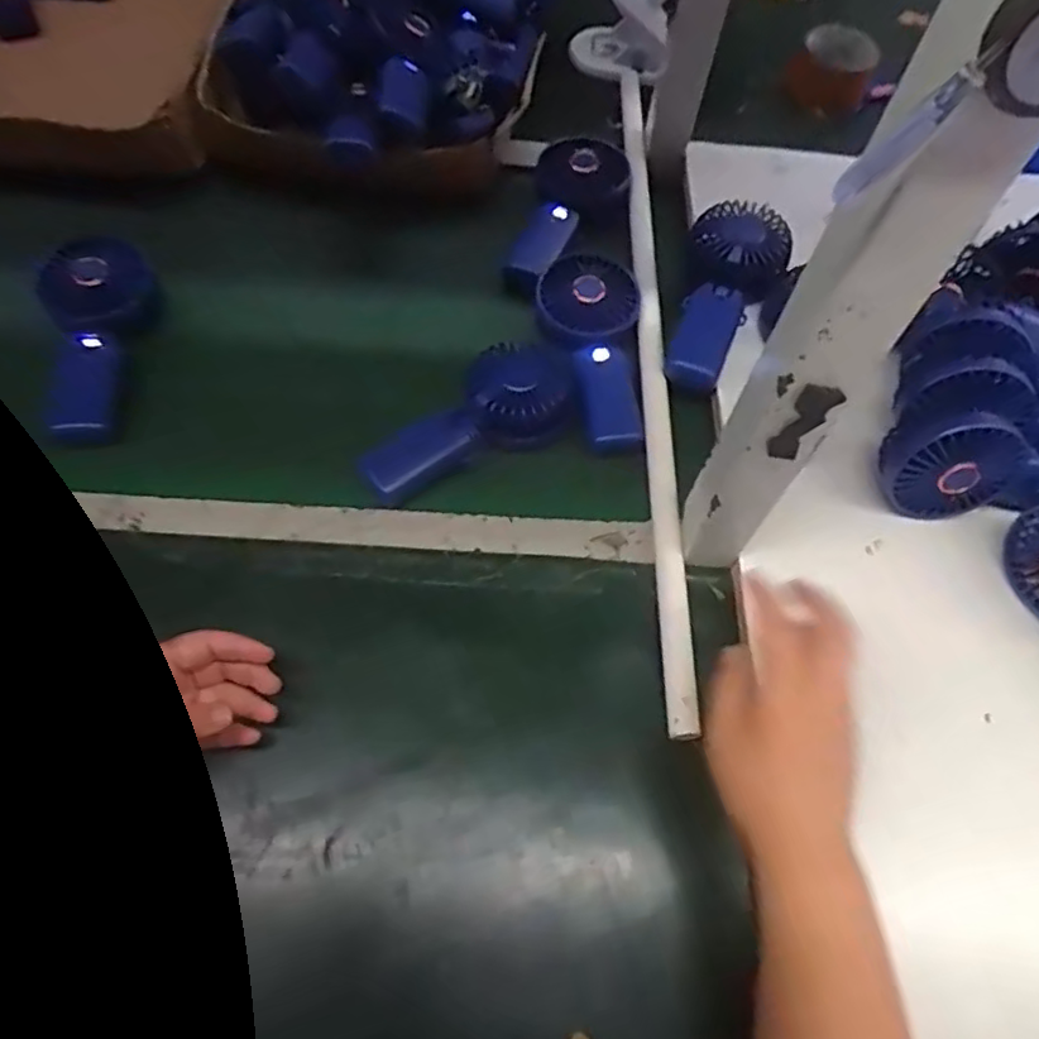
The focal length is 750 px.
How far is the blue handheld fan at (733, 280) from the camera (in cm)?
63.2
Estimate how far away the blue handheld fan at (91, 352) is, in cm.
57.4
